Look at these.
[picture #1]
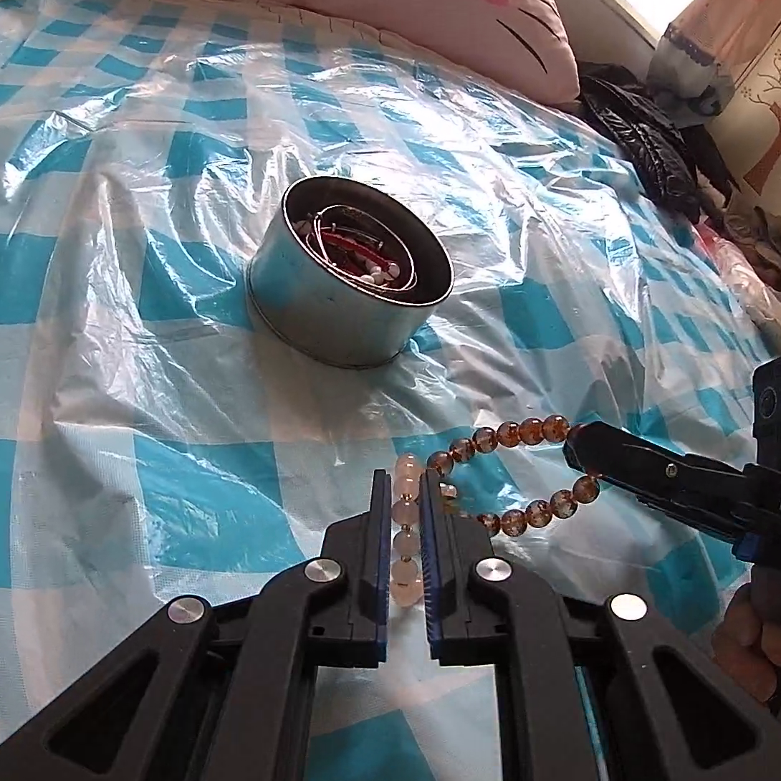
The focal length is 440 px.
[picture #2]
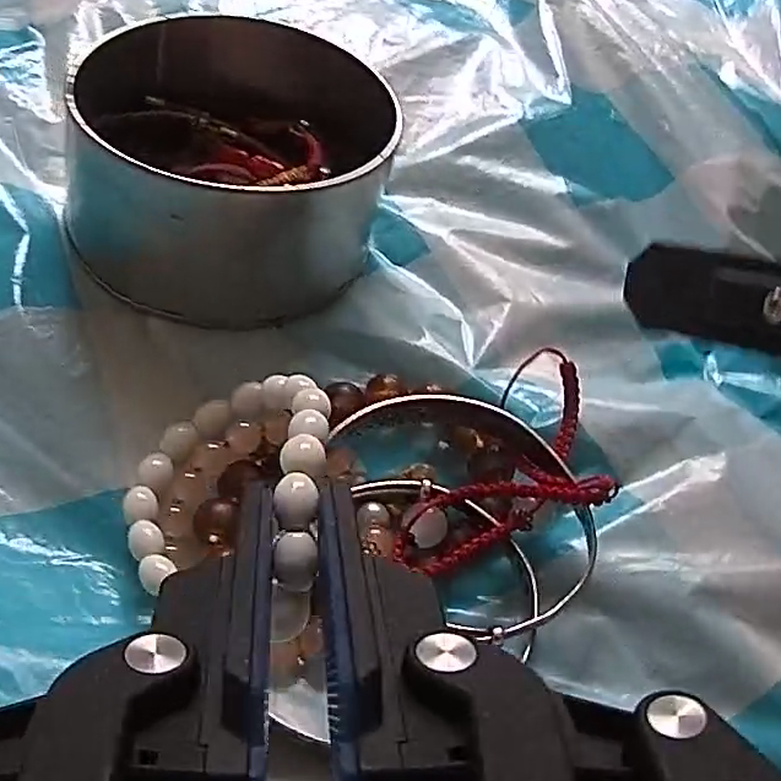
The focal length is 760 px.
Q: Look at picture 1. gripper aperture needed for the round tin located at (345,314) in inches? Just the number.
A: 3.4
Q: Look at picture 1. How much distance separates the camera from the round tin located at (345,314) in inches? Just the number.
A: 7.6
